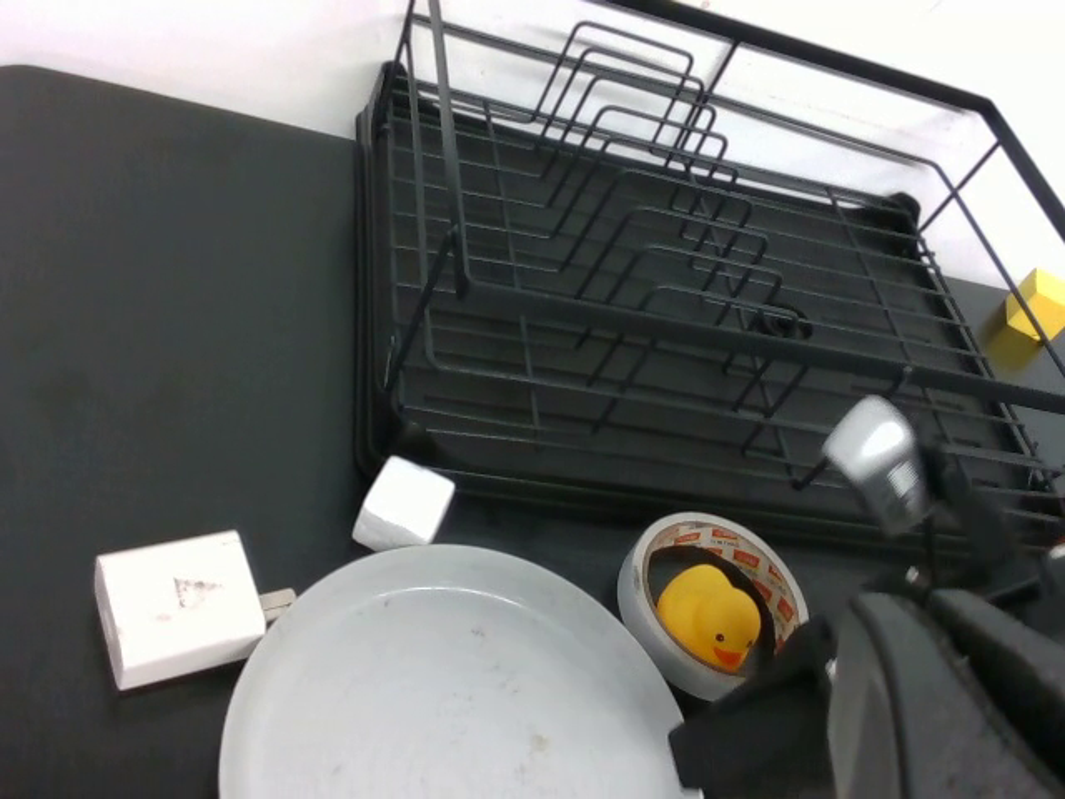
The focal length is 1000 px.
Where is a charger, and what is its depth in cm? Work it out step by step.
Pixel: (175, 608)
Edge pixels: (181, 541), (211, 665)
Size in the image = √((211 - 181)² + (665 - 541)²) = 128 px
Actual size ≈ 5.1 cm
Depth = focal length × actual size / size in the image = 1000 × 5.1 / 128 = 39.8 cm
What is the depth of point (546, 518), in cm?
50.9
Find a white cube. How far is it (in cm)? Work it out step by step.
Pixel: (403, 505)
Edge pixels: (385, 550), (422, 468)
Size in the image = √((422 - 385)² + (550 - 468)²) = 90 px
Actual size ≈ 4.0 cm
Depth = focal length × actual size / size in the image = 1000 × 4.0 / 90 = 44.4 cm
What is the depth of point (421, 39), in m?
0.666
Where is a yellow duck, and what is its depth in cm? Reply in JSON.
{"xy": [714, 615], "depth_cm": 47.0}
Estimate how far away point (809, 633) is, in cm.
35.7
